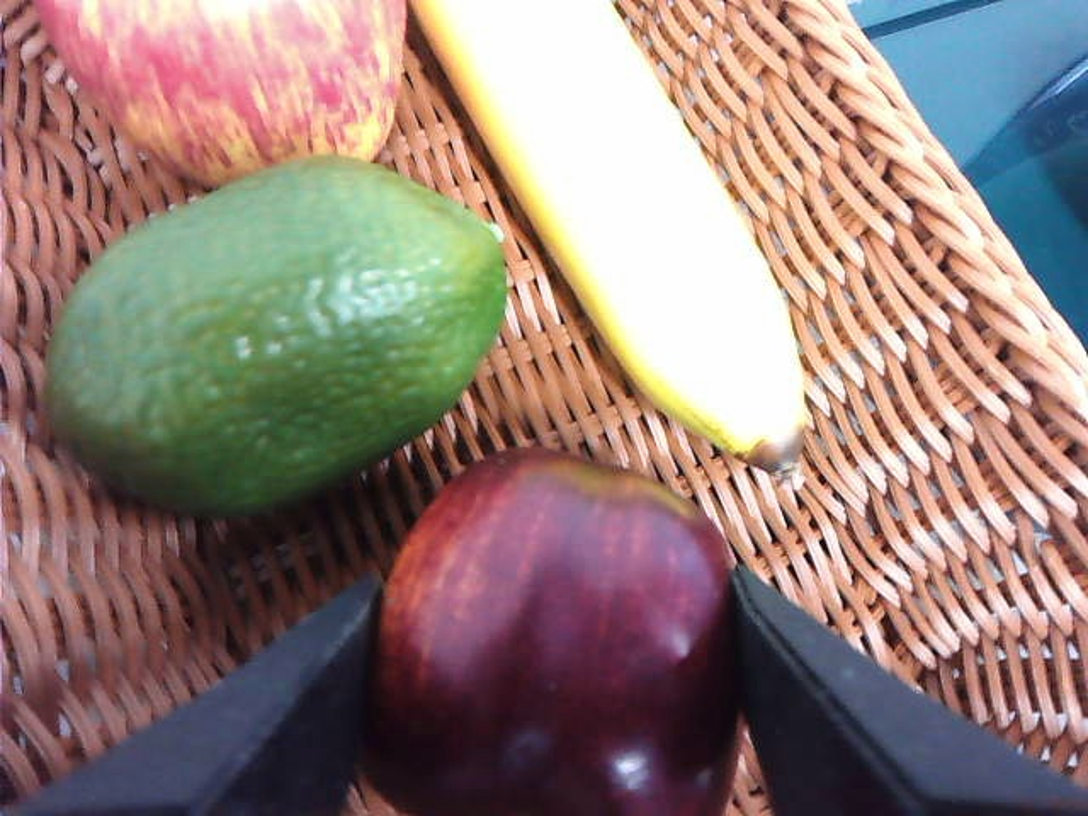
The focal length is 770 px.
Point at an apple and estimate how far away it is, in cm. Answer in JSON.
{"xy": [230, 70], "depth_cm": 13.8}
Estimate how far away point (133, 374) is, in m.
0.12
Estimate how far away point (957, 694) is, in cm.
16.6
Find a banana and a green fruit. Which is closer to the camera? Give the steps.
Banana: pixel (623, 220), depth: about 15.4 cm
Green fruit: pixel (271, 332), depth: about 12.6 cm
Compare the depths: 12.6 < 15.4
Closer to the camera: green fruit
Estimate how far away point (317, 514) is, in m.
0.16
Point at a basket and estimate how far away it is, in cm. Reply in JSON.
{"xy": [952, 459], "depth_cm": 15.5}
